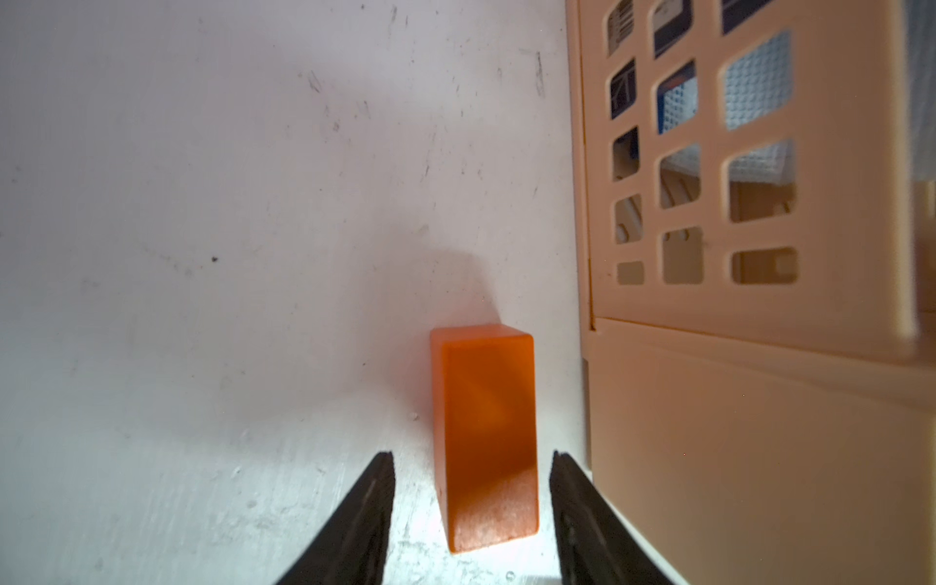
How much more forward travel do the fingers need to be level with the orange block at pixel column 482, row 358 in millimeters?

14 millimeters

Q: lateral offset of the orange block at pixel column 482, row 358 from the end effector's fingertips. In millimeters, please.

4 millimeters right

Looking through the gripper camera, what's the vertical distance between the gripper's aim line and the orange block at pixel column 482, row 358 in millimeters?

28 millimeters up

